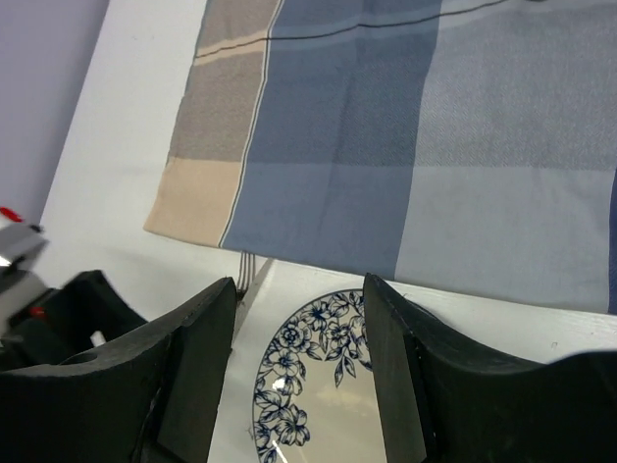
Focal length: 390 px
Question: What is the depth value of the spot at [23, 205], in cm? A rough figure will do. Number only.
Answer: 71

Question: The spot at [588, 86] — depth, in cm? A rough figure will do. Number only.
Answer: 29

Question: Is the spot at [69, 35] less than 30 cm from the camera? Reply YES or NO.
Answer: NO

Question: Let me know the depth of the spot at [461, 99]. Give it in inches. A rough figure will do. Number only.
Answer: 13

